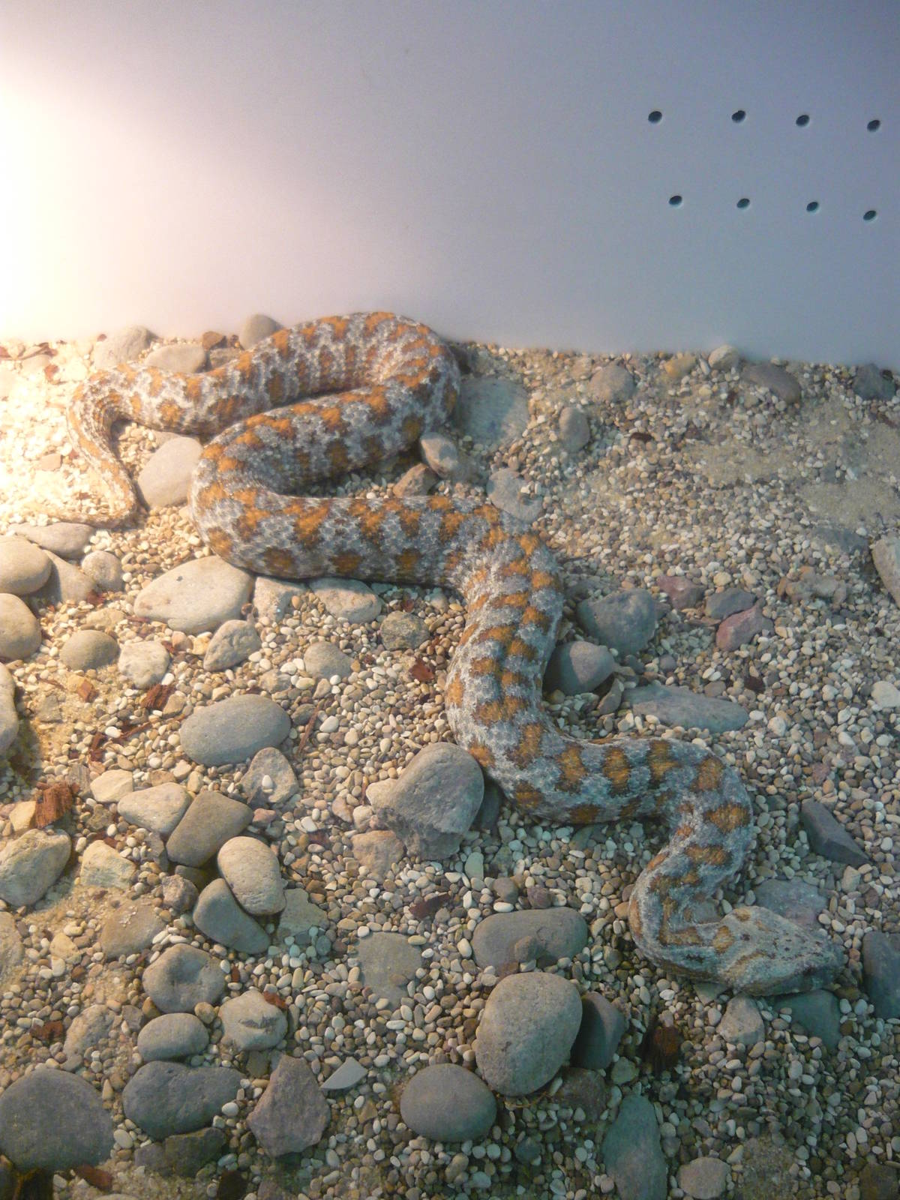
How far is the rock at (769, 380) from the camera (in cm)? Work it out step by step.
Endpoints: (743, 365), (801, 396)
True size ~ 3.8 cm
Apparent size = sqrt((801 - 743)**2 + (396 - 365)**2) = 66 px
Focal length ~ 1140 px
Depth = focal length * true size / apparent size = 1140 * 3.8 / 66 = 65.6 cm
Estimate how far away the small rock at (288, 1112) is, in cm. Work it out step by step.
Endpoints: (312, 1072), (268, 1154)
True size ~ 3.3 cm
Apparent size = sqrt((312 - 268)**2 + (1154 - 1072)**2) = 93 px
Depth = focal length * true size / apparent size = 1140 * 3.3 / 93 = 40.5 cm
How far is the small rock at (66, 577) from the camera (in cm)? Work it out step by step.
Endpoints: (54, 554), (54, 605)
True size ~ 2.5 cm
Apparent size = 605 - 554 = 51 px
Depth = focal length * true size / apparent size = 1140 * 2.5 / 51 = 55.9 cm
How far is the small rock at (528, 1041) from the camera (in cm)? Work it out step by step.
Endpoints: (527, 973), (527, 1094)
True size ~ 4.3 cm
Apparent size = 1094 - 973 = 121 px
Depth = focal length * true size / apparent size = 1140 * 4.3 / 121 = 40.5 cm
